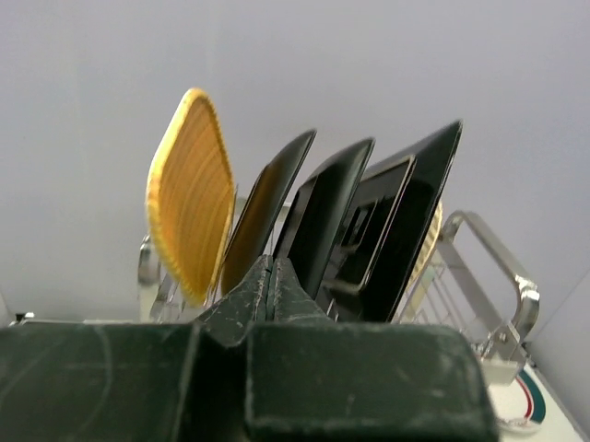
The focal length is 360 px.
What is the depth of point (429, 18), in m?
0.501
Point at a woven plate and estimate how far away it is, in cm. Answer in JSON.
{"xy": [189, 193], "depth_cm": 38.1}
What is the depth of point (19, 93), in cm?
51.3
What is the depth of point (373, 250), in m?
0.332
